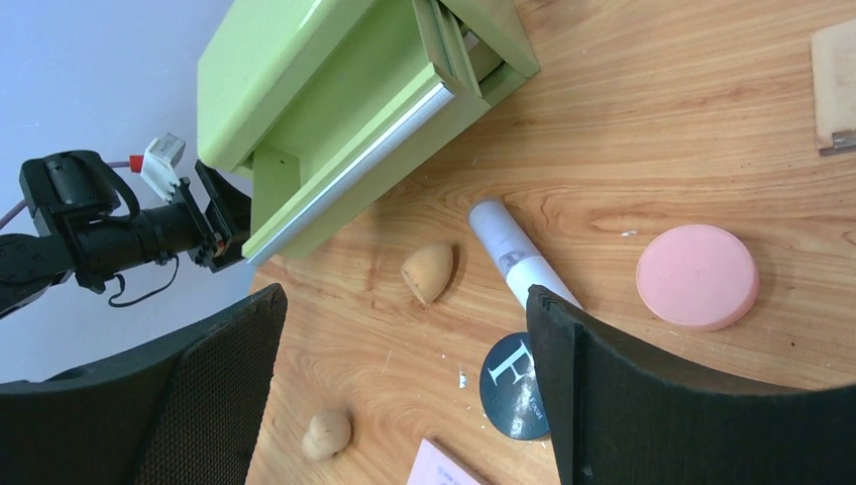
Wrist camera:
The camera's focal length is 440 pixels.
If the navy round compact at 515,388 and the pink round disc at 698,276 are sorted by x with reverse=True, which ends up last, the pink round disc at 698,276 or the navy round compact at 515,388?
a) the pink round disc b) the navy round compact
b
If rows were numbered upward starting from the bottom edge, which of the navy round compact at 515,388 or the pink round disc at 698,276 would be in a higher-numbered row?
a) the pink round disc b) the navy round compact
a
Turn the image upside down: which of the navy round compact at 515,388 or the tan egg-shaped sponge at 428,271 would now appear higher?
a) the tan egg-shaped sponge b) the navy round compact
b
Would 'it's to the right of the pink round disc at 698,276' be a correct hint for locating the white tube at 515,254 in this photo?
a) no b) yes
a
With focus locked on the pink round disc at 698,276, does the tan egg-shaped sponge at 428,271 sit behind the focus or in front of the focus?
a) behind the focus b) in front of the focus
a
